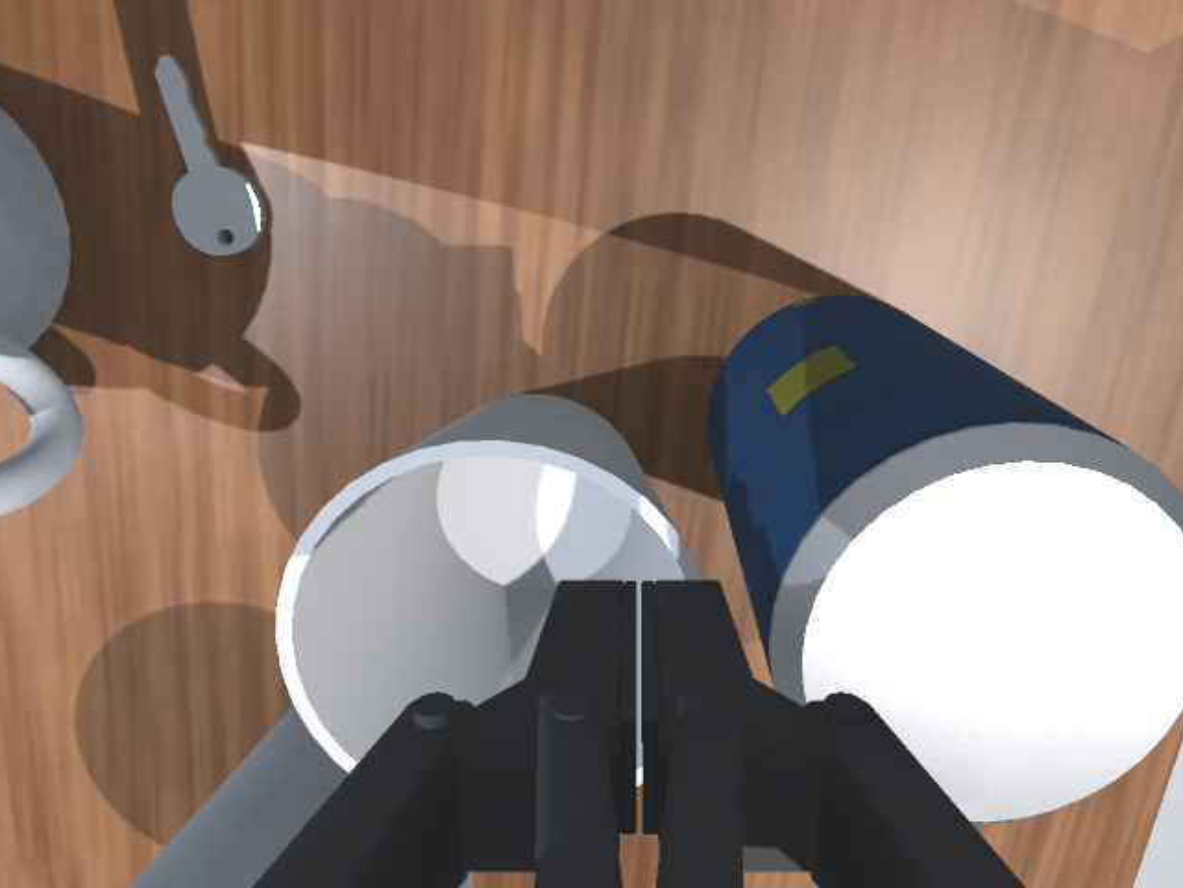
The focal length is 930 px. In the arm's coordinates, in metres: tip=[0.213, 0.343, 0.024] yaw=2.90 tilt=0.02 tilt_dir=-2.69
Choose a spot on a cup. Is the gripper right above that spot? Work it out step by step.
Cup: pixel (463, 565)
Going straight down, the gripper lands at: (636, 497)
Offset right in the picture ≈ -0.046 m
Offset up in the picture ≈ -0.041 m
Picture right, in the arm's axes = (cos(yaw), sin(yaw)) = (cos(2.90), sin(2.90)) = (-0.971, 0.239)
Picture up, in the arm's axes = (-sin(yaw), cos(yaw)) = (-0.239, -0.971)
Move = offset right × picture right + offset up × picture up = -0.046 × (-0.971, 0.239) + (-0.041) × (-0.239, -0.971) = (0.054, 0.029) m
Goal = tip + move = (0.213, 0.343) + (0.054, 0.029) = (0.267, 0.372) m
Distance to move = √(0.054² + 0.029²) = 0.061 m
Lined up (within 0.02 m)? 0.061 ≥ 0.02, so no
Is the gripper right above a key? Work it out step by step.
Key: pixel (207, 182)
Going straight down, the gripper lands at: (636, 497)
Offset right in the picture ≈ -0.103 m
Offset up in the picture ≈ 0.059 m
Picture right, in the arm's axes = (cos(yaw), sin(yaw)) = (cos(2.90), sin(2.90)) = (-0.971, 0.239)
Picture up, in the arm's axes = (-sin(yaw), cos(yaw)) = (-0.239, -0.971)
Move = offset right × picture right + offset up × picture up = -0.103 × (-0.971, 0.239) + 0.059 × (-0.239, -0.971) = (0.086, -0.082) m
Goal = tip + move = (0.213, 0.343) + (0.086, -0.082) = (0.299, 0.261) m
Distance to move = √(0.086² + (-0.082)²) = 0.119 m
Lined up (within 0.02 m)? 0.119 ≥ 0.02, so no
